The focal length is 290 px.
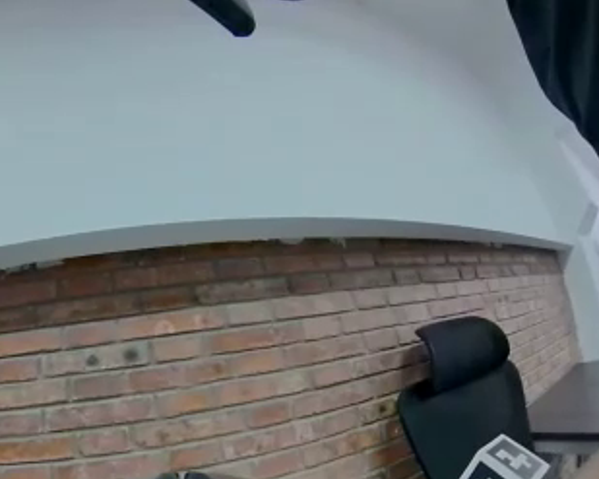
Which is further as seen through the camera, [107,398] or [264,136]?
[264,136]

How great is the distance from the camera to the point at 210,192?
61.5 centimetres

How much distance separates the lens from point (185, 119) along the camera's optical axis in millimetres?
697

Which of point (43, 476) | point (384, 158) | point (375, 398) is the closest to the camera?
point (43, 476)

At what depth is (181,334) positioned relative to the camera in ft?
1.89

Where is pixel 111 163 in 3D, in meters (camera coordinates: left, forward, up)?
(0.374, 0.549, 0.185)

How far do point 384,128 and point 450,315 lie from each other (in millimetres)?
636

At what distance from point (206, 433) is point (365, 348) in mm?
474

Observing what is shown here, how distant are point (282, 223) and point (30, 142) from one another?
0.61m

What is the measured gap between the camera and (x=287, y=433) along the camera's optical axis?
57.9cm

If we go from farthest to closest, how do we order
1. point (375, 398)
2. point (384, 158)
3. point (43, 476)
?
1. point (384, 158)
2. point (375, 398)
3. point (43, 476)

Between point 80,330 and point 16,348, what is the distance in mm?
155

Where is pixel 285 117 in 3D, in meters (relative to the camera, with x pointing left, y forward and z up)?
(0.024, 0.852, 0.337)

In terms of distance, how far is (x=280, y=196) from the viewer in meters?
0.69

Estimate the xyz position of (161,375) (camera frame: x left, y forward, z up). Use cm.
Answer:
(27.3, 51.2, -27.6)

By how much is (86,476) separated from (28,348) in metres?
0.31

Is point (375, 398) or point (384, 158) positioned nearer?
point (375, 398)

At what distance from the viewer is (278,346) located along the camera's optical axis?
2.198 feet

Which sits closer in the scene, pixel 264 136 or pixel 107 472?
pixel 107 472

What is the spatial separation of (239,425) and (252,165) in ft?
1.93

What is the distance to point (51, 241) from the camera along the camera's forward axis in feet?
1.41

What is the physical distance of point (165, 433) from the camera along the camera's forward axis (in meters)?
0.46

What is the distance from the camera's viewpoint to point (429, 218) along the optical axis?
0.93m
